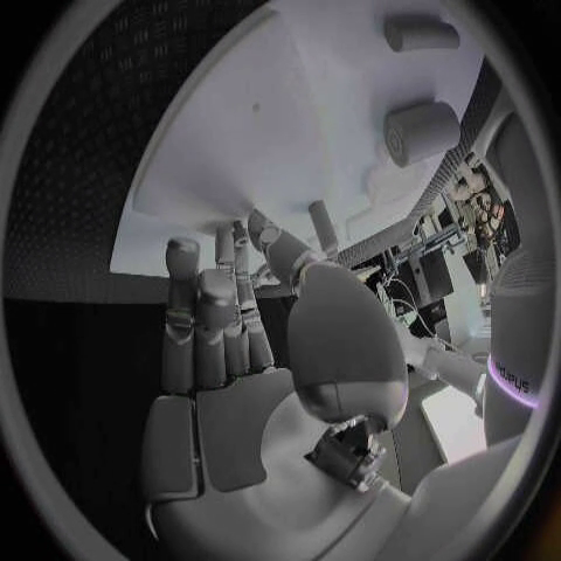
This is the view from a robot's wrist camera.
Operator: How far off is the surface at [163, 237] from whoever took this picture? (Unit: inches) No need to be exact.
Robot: Depth: 5 in.
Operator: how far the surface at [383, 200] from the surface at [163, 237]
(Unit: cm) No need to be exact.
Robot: Just about 27 cm.
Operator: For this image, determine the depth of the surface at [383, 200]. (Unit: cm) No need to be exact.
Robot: I'd say 18 cm.
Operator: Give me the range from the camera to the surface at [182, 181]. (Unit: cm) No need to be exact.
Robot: 7 cm or so.
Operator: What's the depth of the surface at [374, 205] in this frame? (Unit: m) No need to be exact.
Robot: Approximately 0.19 m.
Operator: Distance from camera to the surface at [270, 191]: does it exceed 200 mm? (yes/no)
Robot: no
